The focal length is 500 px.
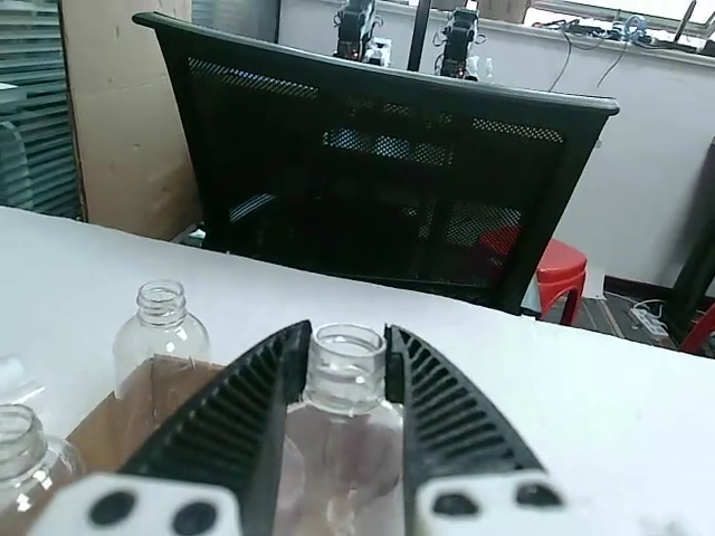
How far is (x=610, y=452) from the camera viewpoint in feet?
1.11

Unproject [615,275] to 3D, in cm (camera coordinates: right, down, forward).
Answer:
(102.7, 2.7, 210.3)

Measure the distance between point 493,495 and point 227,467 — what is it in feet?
0.14

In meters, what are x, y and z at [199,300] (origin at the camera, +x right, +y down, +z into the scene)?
(-0.143, 0.027, 0.429)

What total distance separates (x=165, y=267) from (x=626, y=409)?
1.336 ft

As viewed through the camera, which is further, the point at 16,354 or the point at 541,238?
the point at 541,238

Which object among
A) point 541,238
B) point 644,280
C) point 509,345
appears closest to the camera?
point 509,345

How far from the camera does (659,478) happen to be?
0.32 metres

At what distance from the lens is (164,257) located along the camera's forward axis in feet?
1.60

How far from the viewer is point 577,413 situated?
0.37 metres

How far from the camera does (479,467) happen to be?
0.284 feet

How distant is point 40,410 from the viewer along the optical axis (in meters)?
0.30

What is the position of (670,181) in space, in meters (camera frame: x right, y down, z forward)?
(1.136, -0.328, 1.897)

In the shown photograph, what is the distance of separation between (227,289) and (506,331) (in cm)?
25.5

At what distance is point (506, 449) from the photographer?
0.290 feet

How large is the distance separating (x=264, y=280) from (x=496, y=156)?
31.7 cm

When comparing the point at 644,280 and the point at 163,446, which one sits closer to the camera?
the point at 163,446

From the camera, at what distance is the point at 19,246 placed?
465mm

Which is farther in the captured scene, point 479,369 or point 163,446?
point 479,369

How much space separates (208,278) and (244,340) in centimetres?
10.1

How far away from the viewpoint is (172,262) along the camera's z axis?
48.0 centimetres

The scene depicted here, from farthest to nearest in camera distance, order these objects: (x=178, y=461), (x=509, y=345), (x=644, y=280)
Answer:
(x=644, y=280) > (x=509, y=345) > (x=178, y=461)

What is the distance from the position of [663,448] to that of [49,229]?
565mm
